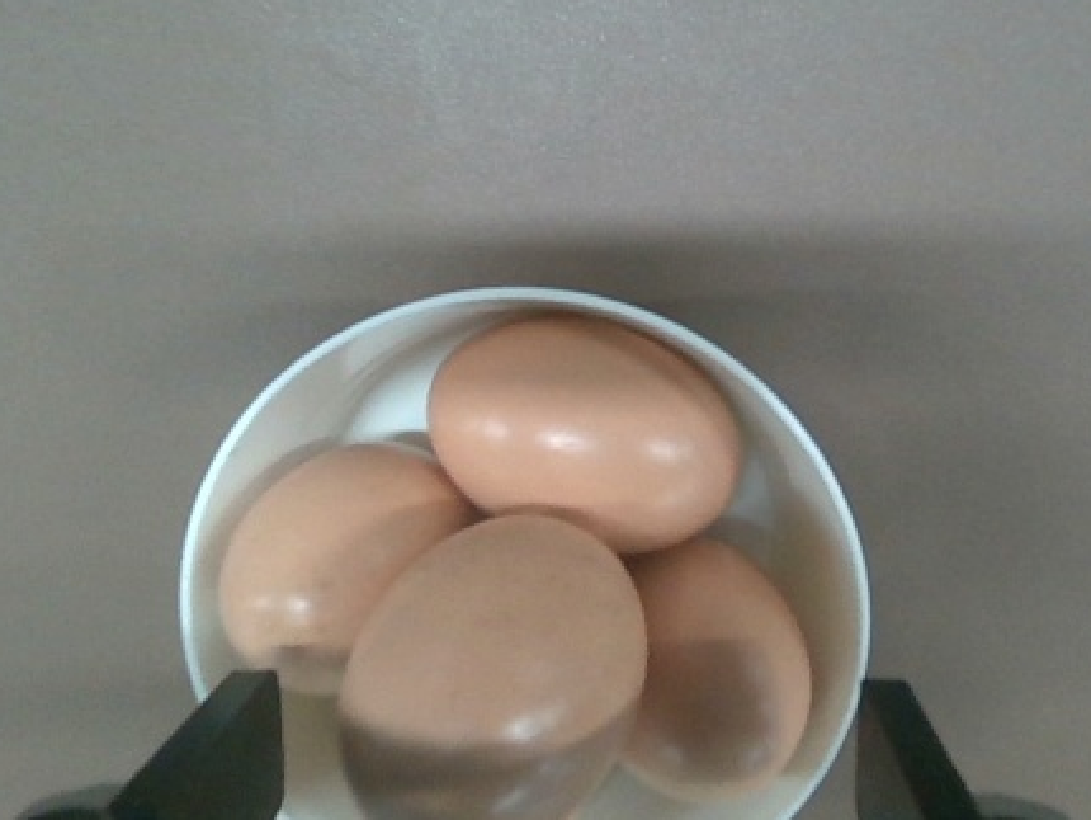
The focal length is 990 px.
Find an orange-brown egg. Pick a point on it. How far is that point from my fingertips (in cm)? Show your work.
Where the fingertips would meet: at (578, 704), depth: about 16.4 cm
Orange-brown egg: at (572, 417), depth: about 16.8 cm
Forward = object depth - fingertip depth = 16.8 - 16.4 = 0.4 cm
Right of the fingertips: about -0.1 cm
Down from the fingertips: about -4.8 cm
Total distance = sqrt(forward^2 + right^2 + down^2) = sqrt(0.4^2 + (-0.1)^2 + (-4.8)^2) = 4.8 cm
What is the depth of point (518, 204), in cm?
19.8
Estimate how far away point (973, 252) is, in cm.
19.9
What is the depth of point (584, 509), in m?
0.170
